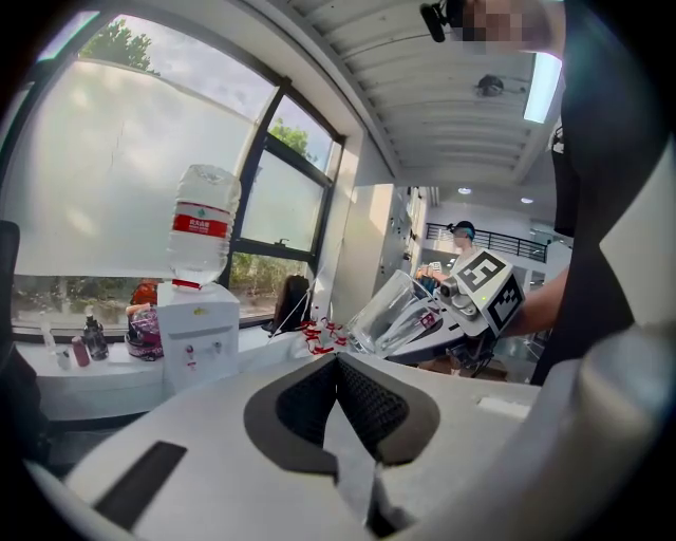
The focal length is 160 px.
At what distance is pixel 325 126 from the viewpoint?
147.1cm

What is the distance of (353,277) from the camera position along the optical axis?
148.7 cm

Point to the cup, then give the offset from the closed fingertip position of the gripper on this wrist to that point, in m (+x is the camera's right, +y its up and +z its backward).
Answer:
(395, 312), offset (0.071, -0.002, -0.094)

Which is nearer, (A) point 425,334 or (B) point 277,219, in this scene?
(A) point 425,334

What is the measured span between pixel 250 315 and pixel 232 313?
0.893 meters

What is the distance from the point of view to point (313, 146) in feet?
4.836

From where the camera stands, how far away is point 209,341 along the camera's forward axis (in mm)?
485

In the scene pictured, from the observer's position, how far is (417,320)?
0.191 m

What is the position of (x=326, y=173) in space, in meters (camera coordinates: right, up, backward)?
(-0.119, 1.158, -1.722)

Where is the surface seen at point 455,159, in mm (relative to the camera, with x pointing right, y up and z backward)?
(1845, 1743, -1827)

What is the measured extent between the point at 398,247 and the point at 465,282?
167.7cm

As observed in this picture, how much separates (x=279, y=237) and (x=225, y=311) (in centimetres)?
95.0

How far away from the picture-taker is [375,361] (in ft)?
0.296

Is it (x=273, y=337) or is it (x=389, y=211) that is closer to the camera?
(x=273, y=337)

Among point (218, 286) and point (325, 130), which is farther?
point (325, 130)

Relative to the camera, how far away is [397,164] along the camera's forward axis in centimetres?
235.2

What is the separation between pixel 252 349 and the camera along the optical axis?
0.958m

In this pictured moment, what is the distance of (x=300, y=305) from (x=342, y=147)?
189.5cm

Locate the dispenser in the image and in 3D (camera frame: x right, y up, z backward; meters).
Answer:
(195, 334), at (-0.501, -0.226, -0.435)
